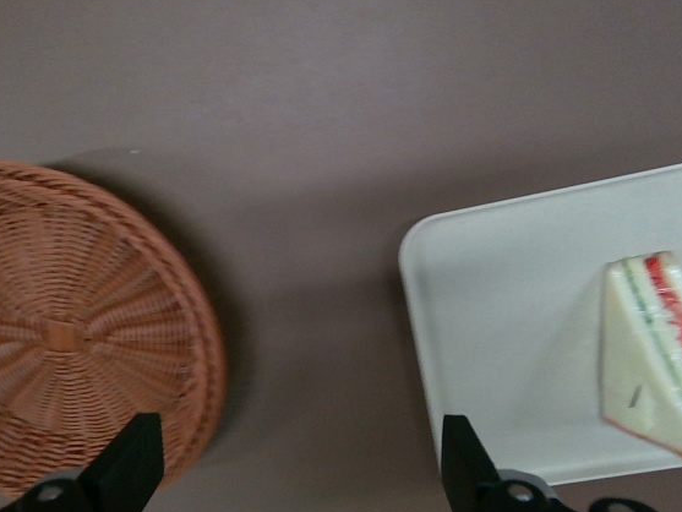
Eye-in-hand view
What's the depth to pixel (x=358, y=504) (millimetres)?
Approx. 447 mm.
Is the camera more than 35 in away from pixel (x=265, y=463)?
No.
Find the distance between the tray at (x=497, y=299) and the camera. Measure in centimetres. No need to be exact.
Approx. 38 cm.
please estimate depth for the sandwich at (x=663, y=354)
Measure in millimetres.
Approx. 331 mm.
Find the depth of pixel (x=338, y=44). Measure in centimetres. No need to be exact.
Approx. 34 cm.
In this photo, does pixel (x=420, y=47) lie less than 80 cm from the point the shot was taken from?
Yes.
